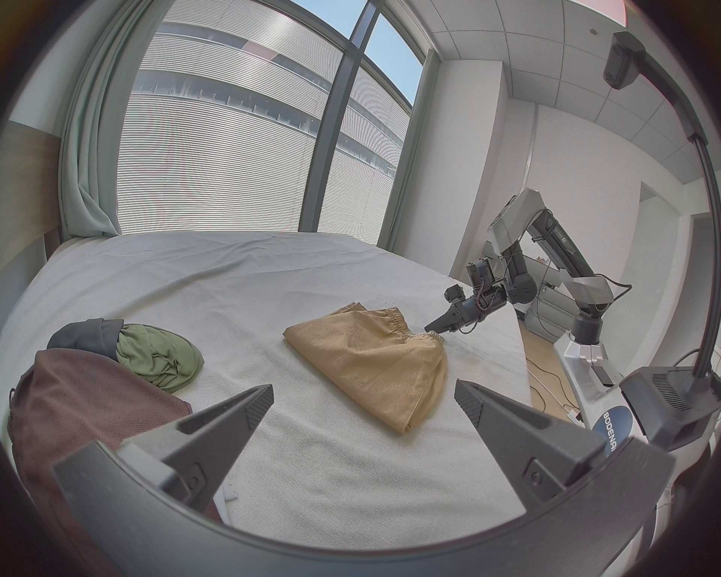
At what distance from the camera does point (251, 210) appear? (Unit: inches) 44.8 in
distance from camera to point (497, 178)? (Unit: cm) 199.4 cm
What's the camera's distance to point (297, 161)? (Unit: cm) 124.1 cm
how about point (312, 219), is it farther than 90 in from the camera no
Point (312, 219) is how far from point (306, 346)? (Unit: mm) 1358 mm
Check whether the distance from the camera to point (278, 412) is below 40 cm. yes
